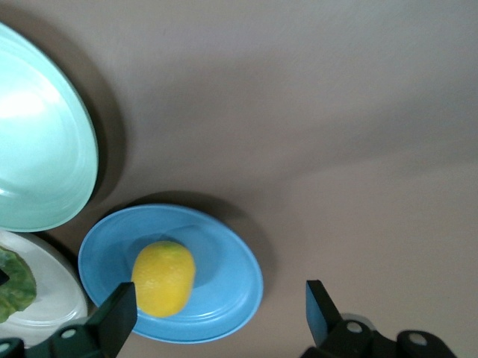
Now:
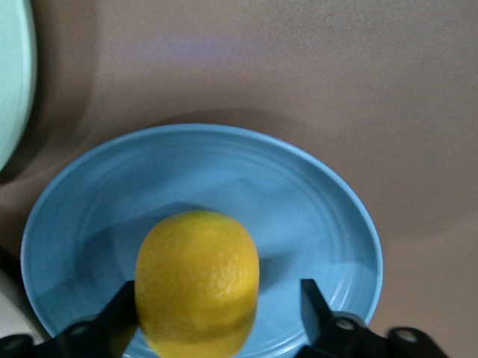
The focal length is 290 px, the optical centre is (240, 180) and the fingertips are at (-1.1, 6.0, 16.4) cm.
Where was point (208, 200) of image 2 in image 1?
[176, 234]
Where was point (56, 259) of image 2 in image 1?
[95, 254]
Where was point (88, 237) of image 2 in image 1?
[112, 244]
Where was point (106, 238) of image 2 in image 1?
[121, 246]
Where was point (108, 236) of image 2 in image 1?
[122, 245]
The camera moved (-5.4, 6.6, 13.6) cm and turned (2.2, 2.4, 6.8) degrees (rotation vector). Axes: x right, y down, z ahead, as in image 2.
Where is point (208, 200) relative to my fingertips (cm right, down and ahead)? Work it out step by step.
Match in image 1: (176, 234)
Lens distortion: small
With the camera's turn undone = (176, 234) rotated by (-2.2, -2.4, -6.8) degrees = (170, 254)
Disparity in y = 254 - 200 = 54 px
Pixels from centre = 254 - 180 = 74 px
Depth = (focal length · move down - pixels from centre · move ahead) / disparity = (290 · 6.6 - 74 · 13.6) / 54 = (1914 - 1006.4) / 54 = 907.6 / 54 = 16.8 cm
Right of the camera = (x - centre x) · depth / focal length = (208 - 240) · 16.8 / 290 = -1.9 cm
Down from the camera = (y - centre y) · depth / focal length = (200 - 180) · 16.8 / 290 = 1.2 cm
From the fingertips = (right, down, depth) - fingertips = (-1.9, 1.2, 16.8) - (-1.1, 6.0, 16.4) = (-0.8, -4.8, 0.4) cm
Between the fingers? no
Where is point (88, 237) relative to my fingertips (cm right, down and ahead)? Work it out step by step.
Match in image 1: (112, 244)
Lens distortion: small, but the parallax is too slight for a reliable depth
Depth ≈ 16.7 cm
Right of the camera = (x - centre x) · depth / focal length = (88 - 240) · 16.7 / 290 = -8.8 cm
Down from the camera = (y - centre y) · depth / focal length = (237 - 180) · 16.7 / 290 = 3.3 cm
From the fingertips = (right, down, depth) - fingertips = (-8.8, 3.3, 16.7) - (-1.1, 6.0, 16.4) = (-7.7, -2.7, 0.3) cm
Between the fingers? no
